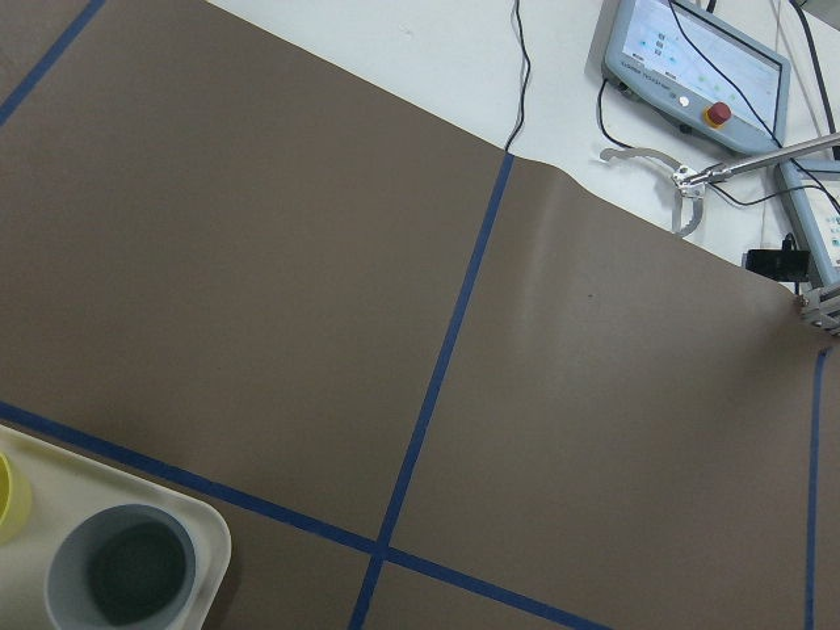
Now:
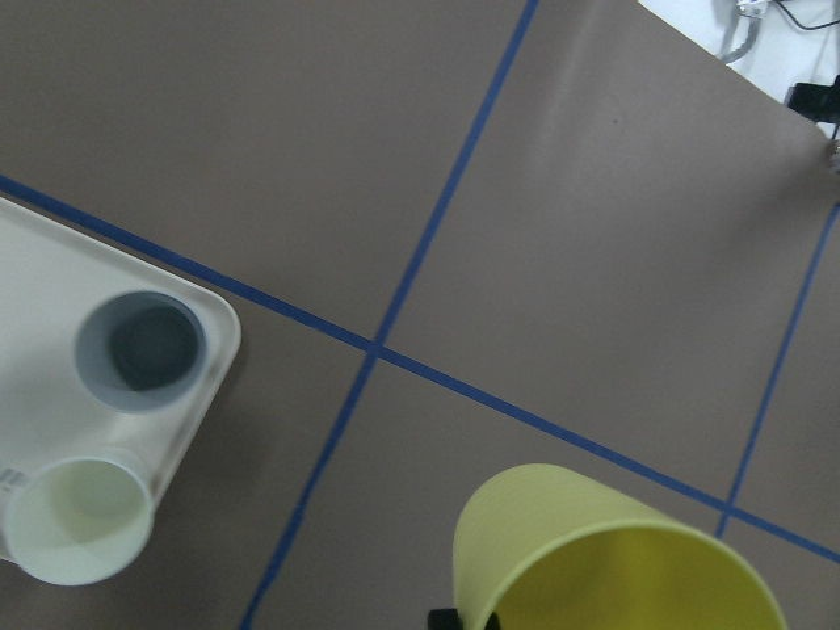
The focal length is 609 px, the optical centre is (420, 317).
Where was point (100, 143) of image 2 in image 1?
[90, 357]
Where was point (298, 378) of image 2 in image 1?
[297, 593]
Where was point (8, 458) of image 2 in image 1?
out of view
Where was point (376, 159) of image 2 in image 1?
[366, 350]
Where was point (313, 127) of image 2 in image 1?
[303, 325]
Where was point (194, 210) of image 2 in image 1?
[184, 416]
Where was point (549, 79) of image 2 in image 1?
[523, 264]
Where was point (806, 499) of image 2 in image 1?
out of view
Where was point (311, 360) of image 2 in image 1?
[311, 570]
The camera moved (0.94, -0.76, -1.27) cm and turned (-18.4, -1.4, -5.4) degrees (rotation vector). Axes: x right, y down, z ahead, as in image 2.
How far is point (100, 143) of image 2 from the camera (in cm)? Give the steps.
In image 1: (90, 357)
Lens distortion: small
Without the rotation = (90, 357) rotated by (18.4, 1.4, 5.4) degrees = (104, 127)
Shift in y = 127 - 143 = -16 px
Pixels from centre = 127 - 317 = -190 px
Depth = (focal length · move down - pixels from centre · move ahead) / shift = (609 · (-0.76) - (-190) · (-1.27)) / (-16) = (-462.84 - 241.3) / (-16) = -704.14 / (-16) = 44.0 cm
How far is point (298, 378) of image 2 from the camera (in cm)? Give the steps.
In image 1: (297, 593)
Lens distortion: small
Without the rotation = (297, 593) rotated by (18.4, 1.4, 5.4) degrees = (307, 370)
Shift in x = 307 - 298 = 9 px, too small to triangulate
Depth ≈ 48.1 cm
